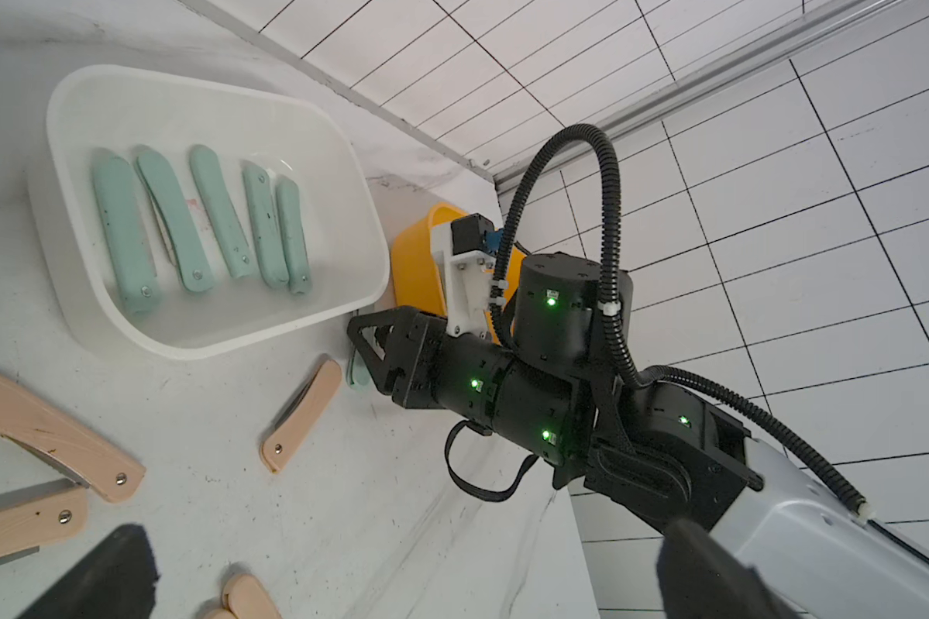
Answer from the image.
With respect to the fingers, the white rectangular plastic storage box at <117, 108> is located on the left.
The z-distance from the camera to the white rectangular plastic storage box at <117, 108> is thirty-two centimetres.
